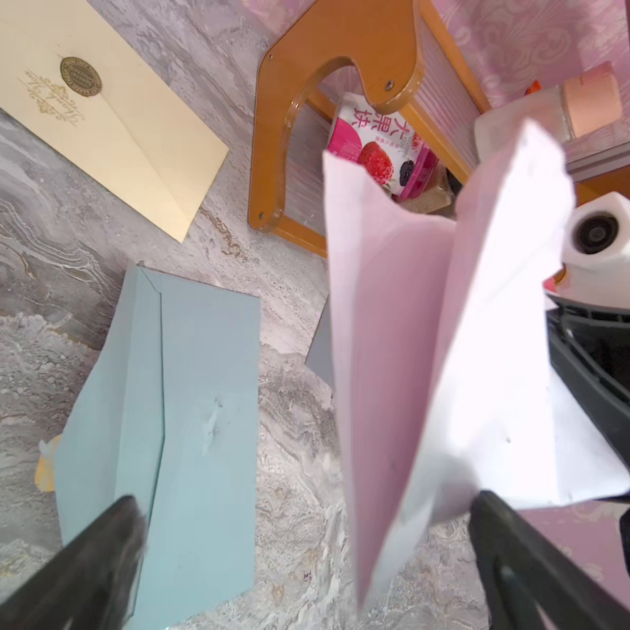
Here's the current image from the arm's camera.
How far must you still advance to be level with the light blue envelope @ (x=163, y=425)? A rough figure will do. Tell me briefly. Estimated 13cm.
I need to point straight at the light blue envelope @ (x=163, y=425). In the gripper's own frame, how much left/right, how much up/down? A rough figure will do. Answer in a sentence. Move 10cm left and 9cm down.
